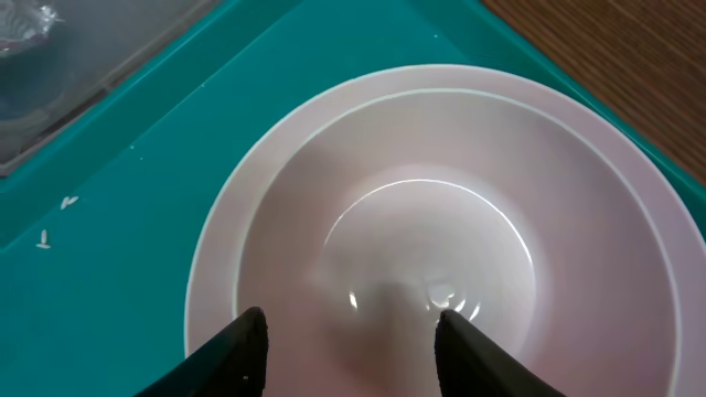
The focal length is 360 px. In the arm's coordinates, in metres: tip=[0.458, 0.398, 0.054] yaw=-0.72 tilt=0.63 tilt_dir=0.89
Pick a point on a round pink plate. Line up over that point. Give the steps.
Round pink plate: at (212, 277)
Going straight down, the gripper lands at: (353, 308)
Gap right in the image ≈ -0.052 m
Gap up in the image ≈ 0.013 m
Image right, in the arm's axes = (cos(yaw), sin(yaw)) = (cos(-0.72), sin(-0.72)) = (0.752, -0.659)
Image up, in the arm's axes = (-sin(yaw), cos(yaw)) = (0.659, 0.752)
Move = gap right * image right + gap up * image up = -0.052 * (0.752, -0.659) + 0.013 * (0.659, 0.752) = (-0.031, 0.044) m
Goal = tip + move = (0.458, 0.398) + (-0.031, 0.044) = (0.427, 0.442) m
Distance to move = sqrt((-0.031)^2 + 0.044^2) = 0.054 m
Lined up to begin with (within 0.02 m)? 0.054 >= 0.02, so no
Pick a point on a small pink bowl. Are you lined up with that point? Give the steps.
Small pink bowl: at (430, 265)
Going straight down, the gripper lands at: (353, 308)
Gap right in the image ≈ 0.032 m
Gap up in the image ≈ 0.018 m
Image right, in the arm's axes = (cos(yaw), sin(yaw)) = (cos(-0.72), sin(-0.72)) = (0.752, -0.659)
Image up, in the arm's axes = (-sin(yaw), cos(yaw)) = (0.659, 0.752)
Move = gap right * image right + gap up * image up = 0.032 * (0.752, -0.659) + 0.018 * (0.659, 0.752) = (0.036, -0.008) m
Goal = tip + move = (0.458, 0.398) + (0.036, -0.008) = (0.494, 0.390) m
Distance to move = sqrt(0.036^2 + (-0.008)^2) = 0.037 m
Lined up (within 0.02 m)? 0.037 >= 0.02, so no
